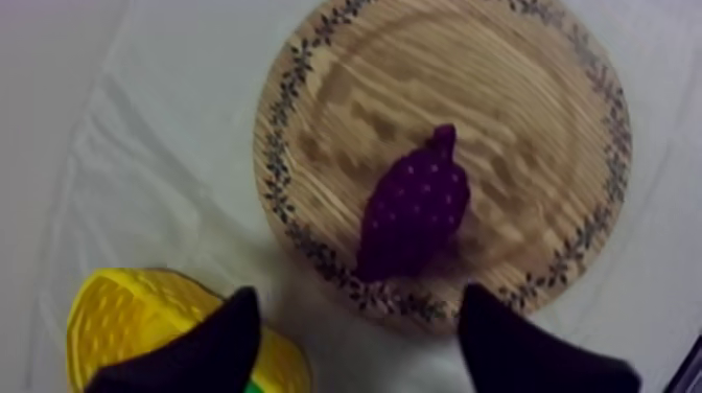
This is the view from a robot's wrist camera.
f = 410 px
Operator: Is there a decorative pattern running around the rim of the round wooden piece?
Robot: Yes, a dark leafy pattern.
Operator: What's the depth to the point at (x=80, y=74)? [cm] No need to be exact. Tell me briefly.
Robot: From the viewpoint of this photo, the point at (x=80, y=74) is 38 cm away.
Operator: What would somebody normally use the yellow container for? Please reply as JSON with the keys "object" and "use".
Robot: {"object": "yellow basket", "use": "holding or carrying small items"}
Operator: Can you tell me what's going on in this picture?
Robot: A dark purple object with pale dots rests on a round, patterned wooden board on a white cloth, with a yellow basket nearby and two dark gripper fingers reaching in from the bottom.
